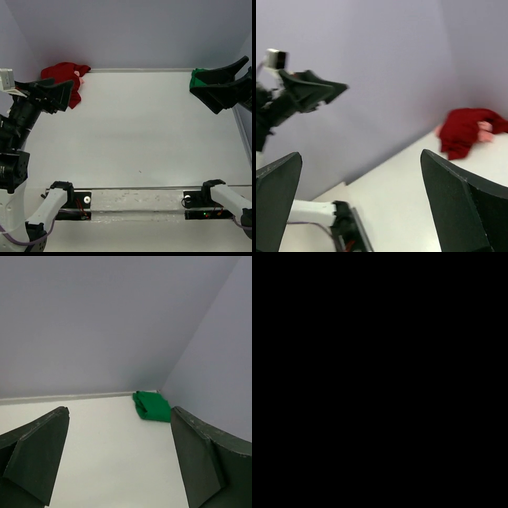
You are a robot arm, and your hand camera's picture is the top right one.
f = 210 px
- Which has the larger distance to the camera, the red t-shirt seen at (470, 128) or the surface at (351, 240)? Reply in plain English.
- I think the red t-shirt seen at (470, 128).
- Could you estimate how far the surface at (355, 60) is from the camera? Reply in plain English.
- 81.8 centimetres.
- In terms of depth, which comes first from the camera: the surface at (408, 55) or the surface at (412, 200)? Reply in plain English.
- Closer: the surface at (412, 200)
